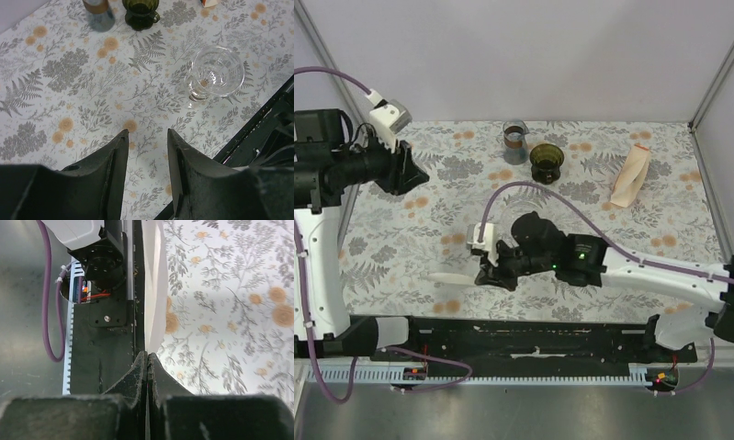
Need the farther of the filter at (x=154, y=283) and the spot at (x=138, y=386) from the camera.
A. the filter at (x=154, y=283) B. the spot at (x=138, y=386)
A
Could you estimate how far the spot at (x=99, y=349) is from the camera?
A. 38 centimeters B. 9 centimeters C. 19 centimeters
A
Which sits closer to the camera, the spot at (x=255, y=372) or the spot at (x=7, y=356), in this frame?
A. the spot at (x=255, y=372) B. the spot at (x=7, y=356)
A
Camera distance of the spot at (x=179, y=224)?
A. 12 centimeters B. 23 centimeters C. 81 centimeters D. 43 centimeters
D
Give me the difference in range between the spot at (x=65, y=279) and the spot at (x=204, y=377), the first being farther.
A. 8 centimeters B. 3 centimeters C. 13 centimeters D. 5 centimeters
A
